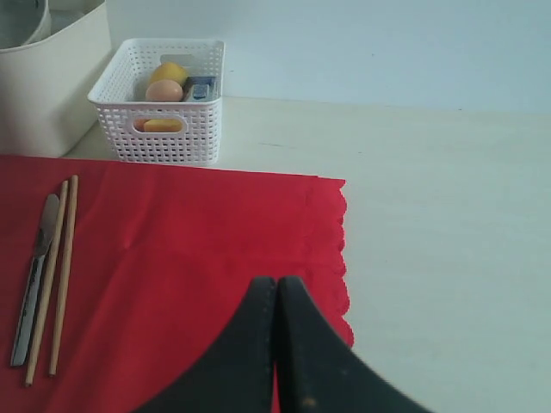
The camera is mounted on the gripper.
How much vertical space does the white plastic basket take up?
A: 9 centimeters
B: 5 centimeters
A

